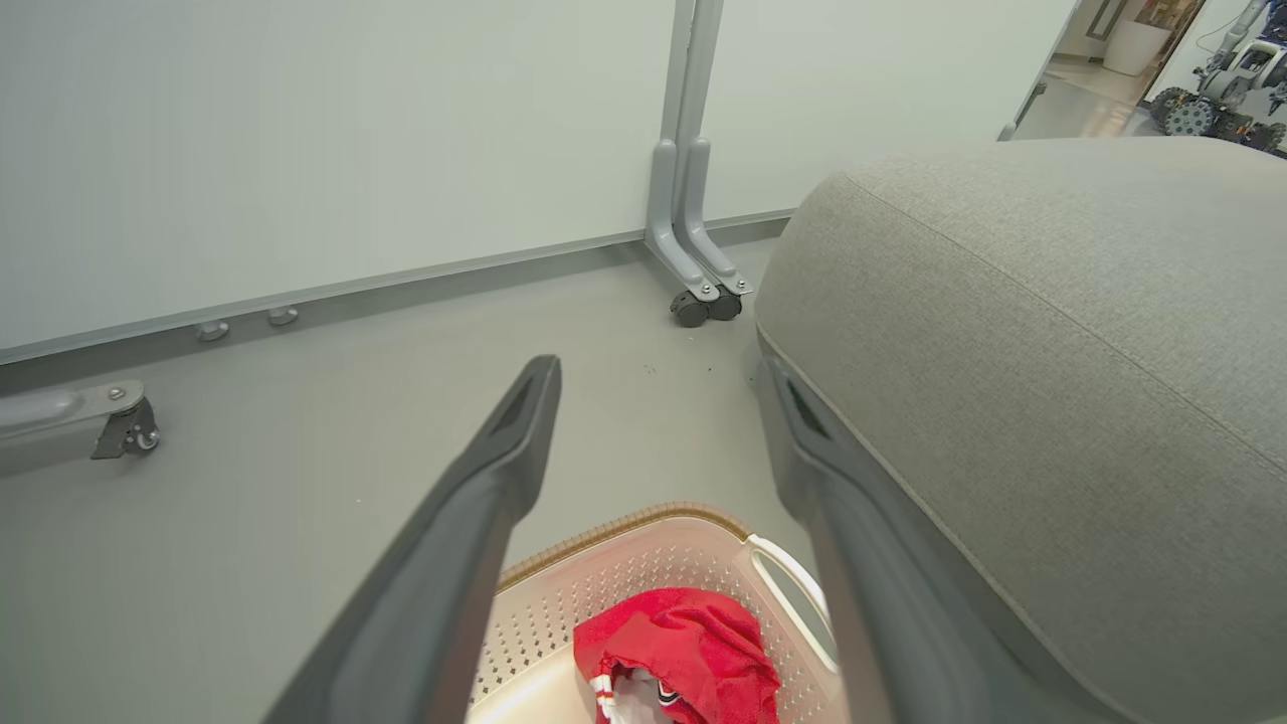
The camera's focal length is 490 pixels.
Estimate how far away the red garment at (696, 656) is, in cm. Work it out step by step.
Physical size ≈ 15.1 cm
Opposite edges: (575, 656), (766, 656)
Size in the image = 766 - 575 = 191 px
Distance = focal length * physical size / size in the image = 490 * 15.1 / 191 = 38.7 cm
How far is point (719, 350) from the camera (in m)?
0.778
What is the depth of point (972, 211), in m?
0.443
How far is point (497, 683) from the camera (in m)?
0.394
